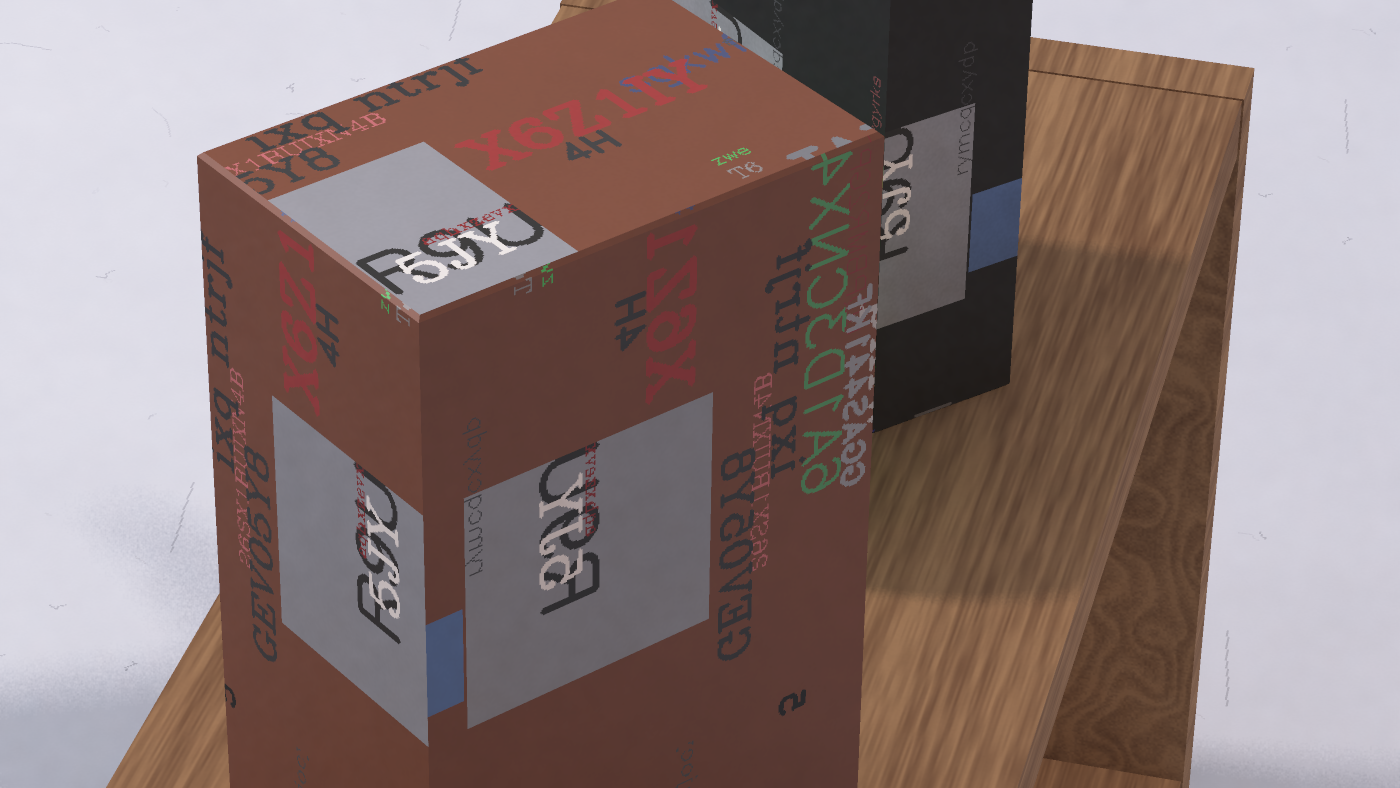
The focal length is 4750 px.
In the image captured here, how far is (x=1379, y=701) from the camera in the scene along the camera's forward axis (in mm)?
1293

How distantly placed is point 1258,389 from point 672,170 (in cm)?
67.6

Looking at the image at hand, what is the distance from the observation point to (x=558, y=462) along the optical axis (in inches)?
30.03

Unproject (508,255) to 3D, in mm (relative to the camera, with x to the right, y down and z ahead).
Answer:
(-30, -22, 743)

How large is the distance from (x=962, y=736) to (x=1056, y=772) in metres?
0.325

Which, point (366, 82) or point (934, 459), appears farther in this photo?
point (366, 82)

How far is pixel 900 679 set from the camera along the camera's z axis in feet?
3.066

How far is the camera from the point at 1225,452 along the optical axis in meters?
1.391

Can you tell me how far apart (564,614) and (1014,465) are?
0.769 feet

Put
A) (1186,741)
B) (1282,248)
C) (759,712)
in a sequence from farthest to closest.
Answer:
(1282,248) > (1186,741) > (759,712)

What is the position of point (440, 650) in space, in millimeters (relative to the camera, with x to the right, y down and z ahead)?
(-42, 41, 765)

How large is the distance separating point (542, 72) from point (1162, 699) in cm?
47.7

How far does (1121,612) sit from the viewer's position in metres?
1.213

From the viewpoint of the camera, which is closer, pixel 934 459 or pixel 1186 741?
pixel 934 459

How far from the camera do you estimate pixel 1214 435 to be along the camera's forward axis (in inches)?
46.37

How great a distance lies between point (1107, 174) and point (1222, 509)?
0.952 feet

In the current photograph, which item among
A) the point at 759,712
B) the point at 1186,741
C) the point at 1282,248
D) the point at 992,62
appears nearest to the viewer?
the point at 759,712

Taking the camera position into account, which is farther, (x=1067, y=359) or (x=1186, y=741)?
(x=1186, y=741)

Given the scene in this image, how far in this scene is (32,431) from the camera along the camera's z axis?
1391 millimetres

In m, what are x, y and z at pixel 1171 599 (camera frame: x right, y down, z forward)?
(0.120, 0.052, 1.207)

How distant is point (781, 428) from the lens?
2.604ft

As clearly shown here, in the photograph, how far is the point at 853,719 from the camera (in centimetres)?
84.2

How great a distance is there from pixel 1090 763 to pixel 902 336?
276mm
